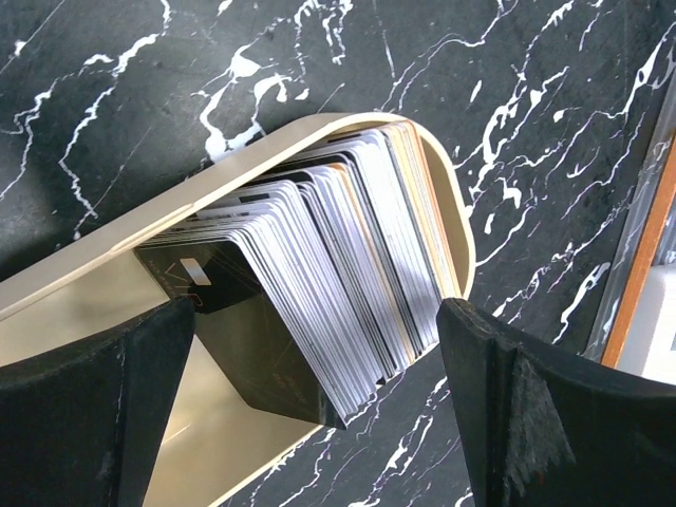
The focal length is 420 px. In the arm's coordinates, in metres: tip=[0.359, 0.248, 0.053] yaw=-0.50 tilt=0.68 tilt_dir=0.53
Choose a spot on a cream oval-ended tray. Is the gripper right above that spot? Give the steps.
Cream oval-ended tray: at (92, 285)
Where the gripper would land: (316, 304)
Error right in the image ≈ -0.074 m
Error up in the image ≈ 0.005 m
Image right, in the arm's axes = (cos(yaw), sin(yaw)) = (cos(-0.50), sin(-0.50)) = (0.878, -0.479)
Image up, in the arm's axes = (-sin(yaw), cos(yaw)) = (0.479, 0.878)
Move = error right × image right + error up × image up = -0.074 × (0.878, -0.479) + 0.005 × (0.479, 0.878) = (-0.063, 0.040) m
Goal = tip + move = (0.359, 0.248) + (-0.063, 0.040) = (0.296, 0.288) m
Length of the move = √((-0.063)² + 0.040²) = 0.075 m
Lined up (within 0.02 m)? 0.075 ≥ 0.02, so no
